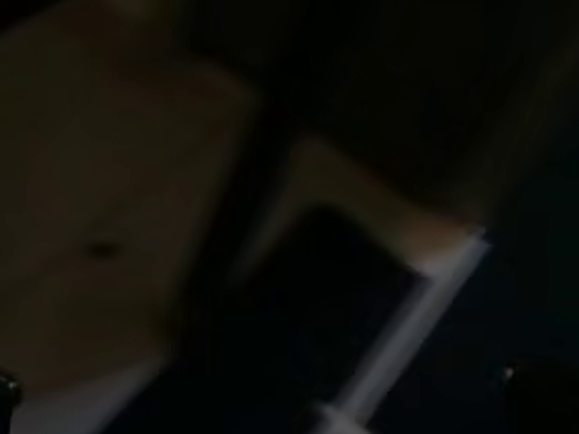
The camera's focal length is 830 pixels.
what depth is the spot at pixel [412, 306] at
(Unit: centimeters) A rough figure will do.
111 cm.

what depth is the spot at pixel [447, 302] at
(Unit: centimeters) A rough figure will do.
114 cm.

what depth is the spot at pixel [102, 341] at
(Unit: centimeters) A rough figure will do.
84 cm.

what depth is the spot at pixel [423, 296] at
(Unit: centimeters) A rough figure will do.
113 cm.

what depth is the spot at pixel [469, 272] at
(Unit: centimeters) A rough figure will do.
119 cm.

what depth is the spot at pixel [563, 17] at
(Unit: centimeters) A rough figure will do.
99 cm.

